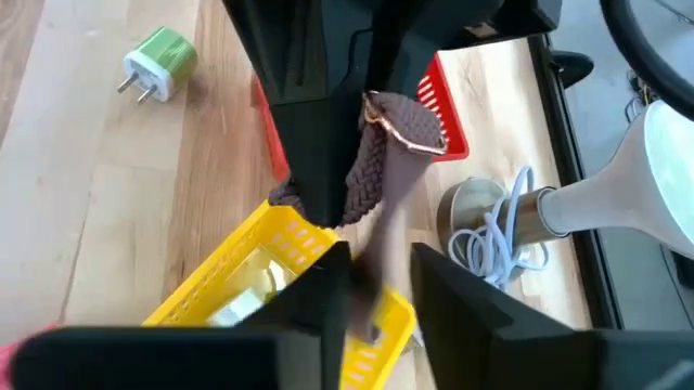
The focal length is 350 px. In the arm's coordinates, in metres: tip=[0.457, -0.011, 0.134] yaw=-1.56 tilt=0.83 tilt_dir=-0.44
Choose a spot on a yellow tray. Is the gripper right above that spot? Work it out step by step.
Yellow tray: pixel (275, 229)
Spot straight below the gripper: (268, 296)
Gap right in the picture ≈ -0.006 m
Gap up in the picture ≈ 0.038 m
Picture right, in the arm's axes = (cos(yaw), sin(yaw)) = (cos(-1.56), sin(-1.56)) = (0.011, -1.000)
Picture up, in the arm's axes = (-sin(yaw), cos(yaw)) = (1.000, 0.011)
Move = gap right × picture right + gap up × picture up = -0.006 × (0.011, -1.000) + 0.038 × (1.000, 0.011) = (0.038, 0.006) m
Goal = tip + move = (0.457, -0.011) + (0.038, 0.006) = (0.495, -0.005) m
Distance to move = √(0.038² + 0.006²) = 0.038 m
Lined up (within 0.02 m)? 0.038 ≥ 0.02, so no
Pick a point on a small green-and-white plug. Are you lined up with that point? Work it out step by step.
Small green-and-white plug: pixel (159, 64)
Spot straight below the gripper: (268, 296)
Gap right in the picture ≈ -0.087 m
Gap up in the picture ≈ 0.130 m
Picture right, in the arm's axes = (cos(yaw), sin(yaw)) = (cos(-1.56), sin(-1.56)) = (0.011, -1.000)
Picture up, in the arm's axes = (-sin(yaw), cos(yaw)) = (1.000, 0.011)
Move = gap right × picture right + gap up × picture up = -0.087 × (0.011, -1.000) + 0.130 × (1.000, 0.011) = (0.129, 0.088) m
Goal = tip + move = (0.457, -0.011) + (0.129, 0.088) = (0.586, 0.077) m
Distance to move = √(0.129² + 0.088²) = 0.156 m
Lined up (within 0.02 m)? 0.156 ≥ 0.02, so no
